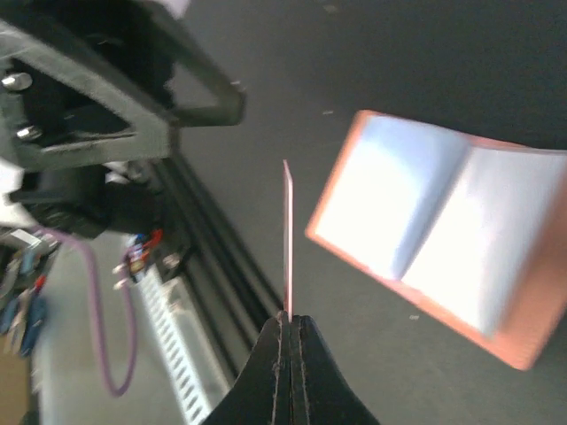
**Question:** Is the surface at 431,192 less than 50 cm out from the lens? Return a boolean.
**Answer:** true

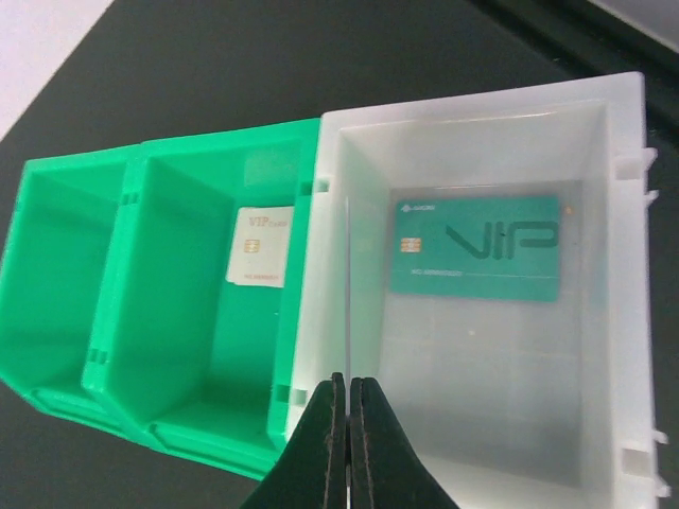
**Question:** Is the surface at 265,44 less than 20 cm out from the lens? Return a boolean.
**Answer:** false

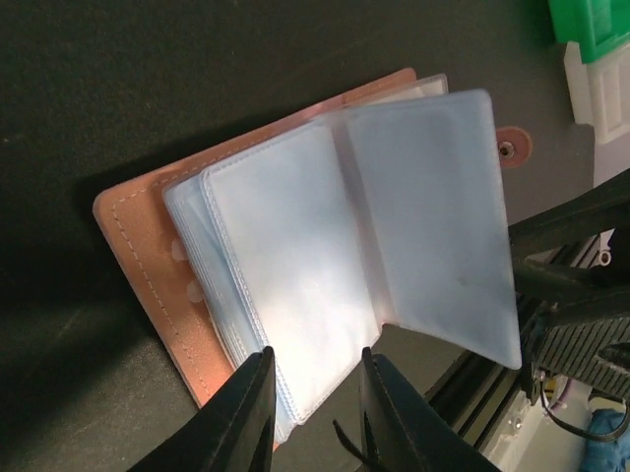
**Question:** Is the surface at 62,454 less than 7 cm out from the lens? Return a boolean.
**Answer:** false

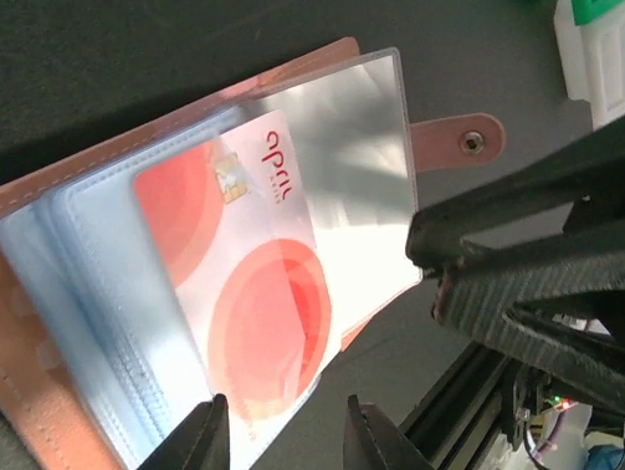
**Question:** Is the surface at 144,413 less than 6 cm out from the lens? Return a boolean.
**Answer:** false

